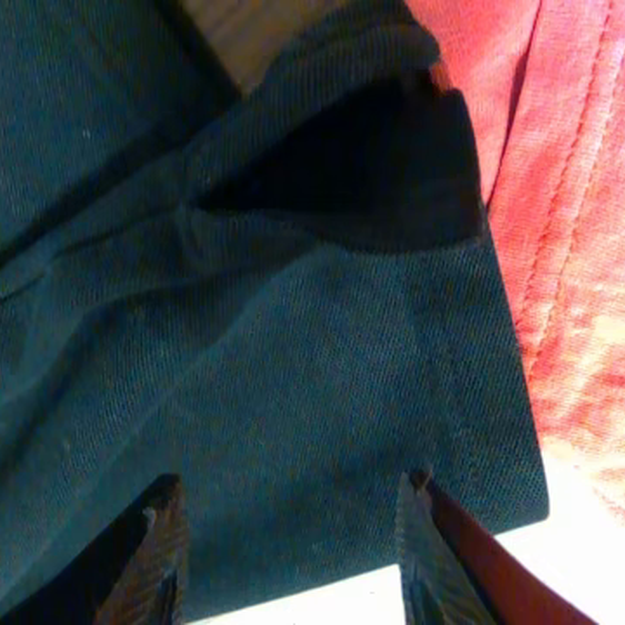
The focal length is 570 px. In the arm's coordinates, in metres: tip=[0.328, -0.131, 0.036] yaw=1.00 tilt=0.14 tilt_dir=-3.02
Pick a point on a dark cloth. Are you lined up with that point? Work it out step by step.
Dark cloth: at (236, 332)
Spot straight below the gripper: (304, 396)
Error right in the image ≈ -0.016 m
Error up in the image ≈ 0.016 m
Image right, in the arm's axes = (cos(yaw), sin(yaw)) = (cos(1.00), sin(1.00)) = (0.540, 0.841)
Image up, in the arm's axes = (-sin(yaw), cos(yaw)) = (-0.841, 0.540)
Move = error right · image right + error up · image up = -0.016 · (0.540, 0.841) + 0.016 · (-0.841, 0.540) = (-0.022, -0.005) m
New position = tip + move = (0.328, -0.131) + (-0.022, -0.005) = (0.306, -0.136) m
Length of the move = √((-0.022)² + (-0.005)²) = 0.023 m
Lined up (within 0.02 m)? 0.023 ≥ 0.02, so no
